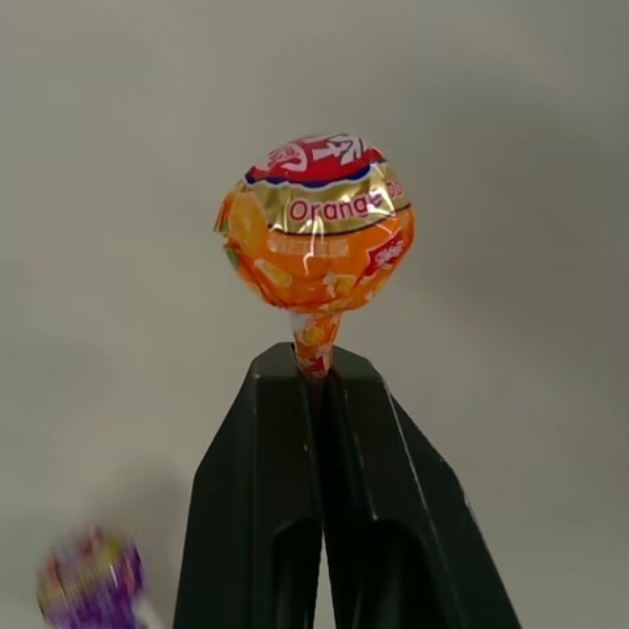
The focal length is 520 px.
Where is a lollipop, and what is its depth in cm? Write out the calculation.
Location: (316, 223)
Edge pixels: (256, 291), (404, 194)
Size in pixels = sqrt((404 - 256)^2 + (291 - 194)^2) = 177 px
True size: about 2.7 cm
Depth = focal length * true size / size in pixels = 520 * 2.7 / 177 = 7.9 cm
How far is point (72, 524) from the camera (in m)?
0.15
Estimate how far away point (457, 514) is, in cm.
6.1
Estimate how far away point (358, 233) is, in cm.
7.3
